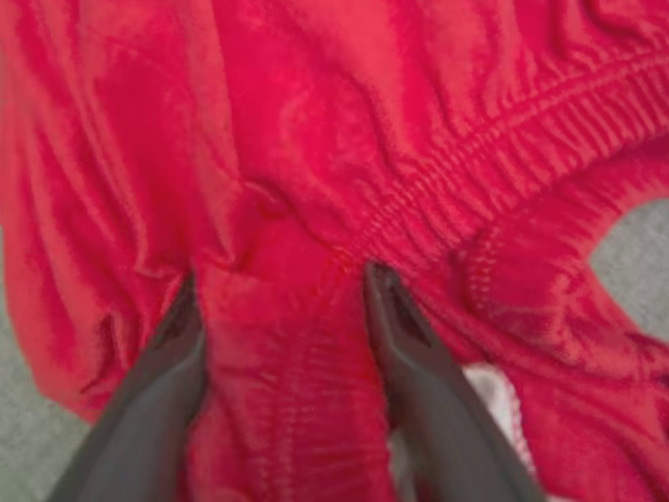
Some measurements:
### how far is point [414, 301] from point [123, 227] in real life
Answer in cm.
Roughly 6.0 cm in a straight line.

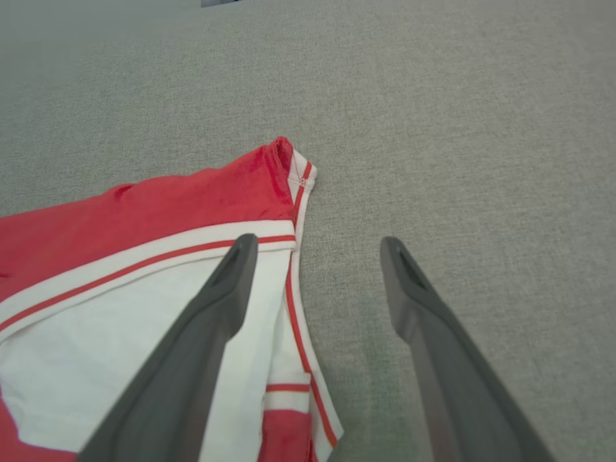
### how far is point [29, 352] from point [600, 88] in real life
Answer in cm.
Roughly 38.0 cm in a straight line.

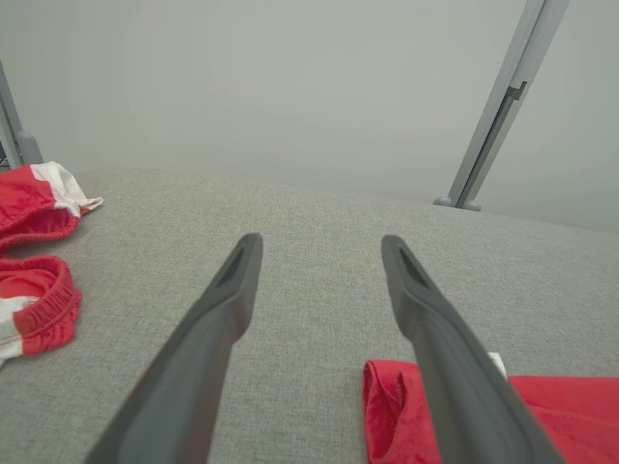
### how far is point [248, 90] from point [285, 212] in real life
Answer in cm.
Roughly 37.9 cm in a straight line.

